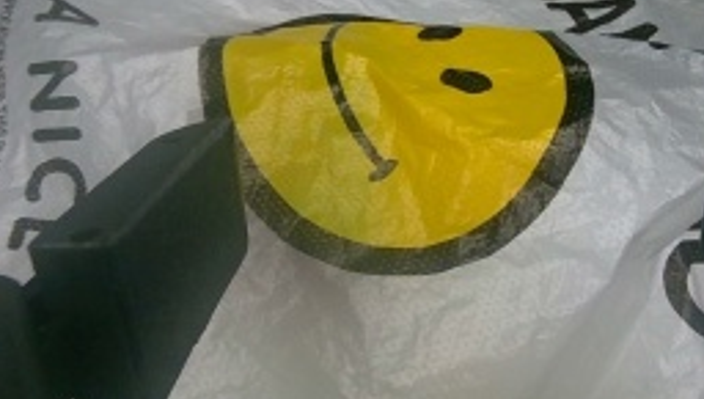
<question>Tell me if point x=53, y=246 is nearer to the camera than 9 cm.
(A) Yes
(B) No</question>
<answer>(A)</answer>
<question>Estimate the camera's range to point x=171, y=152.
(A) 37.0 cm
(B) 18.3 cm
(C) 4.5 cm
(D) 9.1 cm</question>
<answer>(D)</answer>
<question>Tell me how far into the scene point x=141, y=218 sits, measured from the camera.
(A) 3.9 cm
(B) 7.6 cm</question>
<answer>(B)</answer>
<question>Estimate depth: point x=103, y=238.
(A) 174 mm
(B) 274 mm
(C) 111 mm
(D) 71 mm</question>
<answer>(D)</answer>
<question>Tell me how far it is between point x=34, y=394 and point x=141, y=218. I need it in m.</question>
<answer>0.023 m</answer>
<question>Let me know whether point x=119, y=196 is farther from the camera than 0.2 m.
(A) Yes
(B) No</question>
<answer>(B)</answer>
